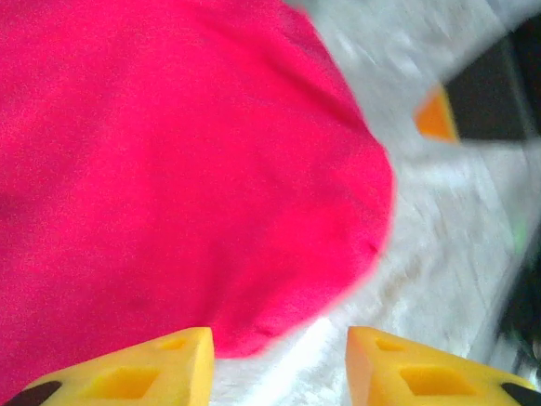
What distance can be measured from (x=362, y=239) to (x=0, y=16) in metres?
0.236

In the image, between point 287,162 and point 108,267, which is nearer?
point 108,267

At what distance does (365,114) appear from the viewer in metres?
0.306

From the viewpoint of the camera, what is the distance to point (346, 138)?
0.825ft

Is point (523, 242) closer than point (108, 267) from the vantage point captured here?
No

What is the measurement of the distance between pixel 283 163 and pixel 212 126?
5.1 cm

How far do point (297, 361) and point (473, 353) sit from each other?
15.5 cm

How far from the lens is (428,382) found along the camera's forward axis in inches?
2.76

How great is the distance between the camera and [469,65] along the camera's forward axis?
0.187m

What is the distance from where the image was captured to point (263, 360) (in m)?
0.206

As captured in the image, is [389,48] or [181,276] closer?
[181,276]

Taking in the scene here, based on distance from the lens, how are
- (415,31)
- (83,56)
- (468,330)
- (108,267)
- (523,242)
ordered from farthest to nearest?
(415,31) > (523,242) > (468,330) > (83,56) > (108,267)

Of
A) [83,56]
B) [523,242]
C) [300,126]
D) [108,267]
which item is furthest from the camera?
[523,242]

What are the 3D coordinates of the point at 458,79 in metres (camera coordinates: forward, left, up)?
(0.193, -0.100, 0.066)

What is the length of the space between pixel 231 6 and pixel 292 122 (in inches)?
3.90

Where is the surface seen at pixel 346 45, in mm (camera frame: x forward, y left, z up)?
(323, -67, 139)

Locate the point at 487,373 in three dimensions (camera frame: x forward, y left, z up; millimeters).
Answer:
(65, -40, -31)

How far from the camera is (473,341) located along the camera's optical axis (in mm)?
279

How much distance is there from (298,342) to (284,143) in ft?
0.417

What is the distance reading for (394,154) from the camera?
306 mm

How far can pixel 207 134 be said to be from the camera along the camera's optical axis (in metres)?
0.229

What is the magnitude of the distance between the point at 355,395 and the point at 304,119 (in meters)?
0.205

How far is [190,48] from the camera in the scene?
24.7 cm
